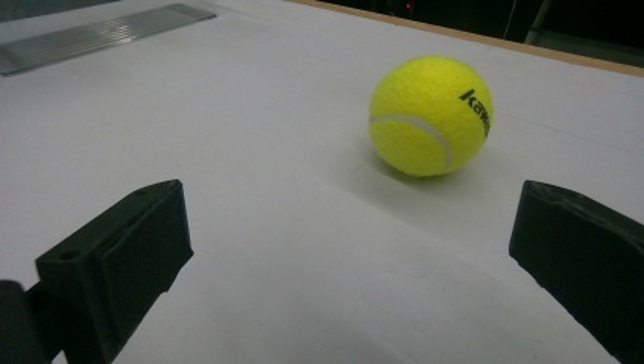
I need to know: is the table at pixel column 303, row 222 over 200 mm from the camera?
No.

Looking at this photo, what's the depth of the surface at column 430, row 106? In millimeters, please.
155 mm.

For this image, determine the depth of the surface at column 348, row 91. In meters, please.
0.279 m.

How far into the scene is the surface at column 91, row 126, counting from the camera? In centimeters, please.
23.7 cm.

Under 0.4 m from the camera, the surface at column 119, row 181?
Yes.

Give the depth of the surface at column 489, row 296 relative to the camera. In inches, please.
5.5 in.

